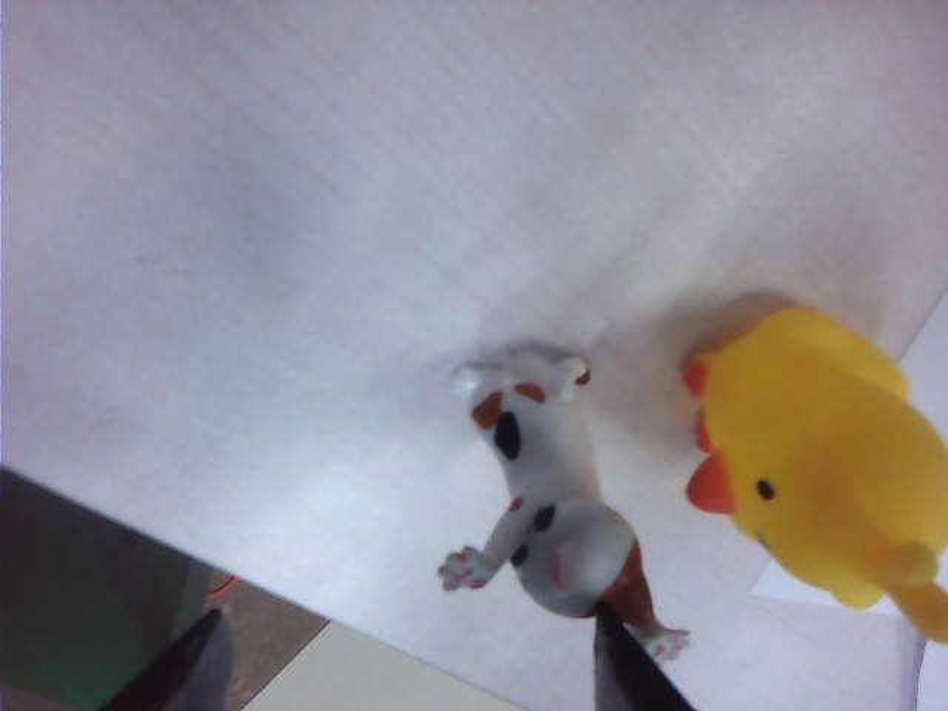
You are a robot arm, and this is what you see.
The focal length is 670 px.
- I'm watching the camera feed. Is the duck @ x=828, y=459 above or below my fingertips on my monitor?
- Above.
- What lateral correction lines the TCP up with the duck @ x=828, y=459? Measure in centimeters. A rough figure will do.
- Right by 6 centimetres.
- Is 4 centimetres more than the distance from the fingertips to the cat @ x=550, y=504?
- Yep.
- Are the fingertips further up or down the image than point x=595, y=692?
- Up.
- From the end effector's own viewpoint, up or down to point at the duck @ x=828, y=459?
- Up.
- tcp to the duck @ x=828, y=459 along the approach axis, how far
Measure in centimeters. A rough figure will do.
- 2 centimetres.
